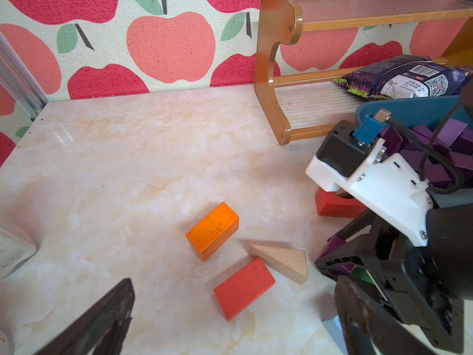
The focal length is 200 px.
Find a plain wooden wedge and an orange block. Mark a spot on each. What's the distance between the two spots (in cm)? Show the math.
Plain wooden wedge: pixel (281, 261), depth ≈ 20.8 cm
Orange block: pixel (212, 230), depth ≈ 22.8 cm
Gap in the image plane ≈ 7.8 cm
Depth gap = 22.8 - 20.8 = 2.0 cm
Straight-line distance = sqrt(gap in the image plane^2 + depth gap^2) = sqrt(7.8^2 + 2.0^2) = 8.1 cm
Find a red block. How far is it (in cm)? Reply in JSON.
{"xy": [243, 287], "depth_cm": 20.5}
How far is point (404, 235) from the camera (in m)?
0.133
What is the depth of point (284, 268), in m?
0.211
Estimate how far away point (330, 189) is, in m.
0.155
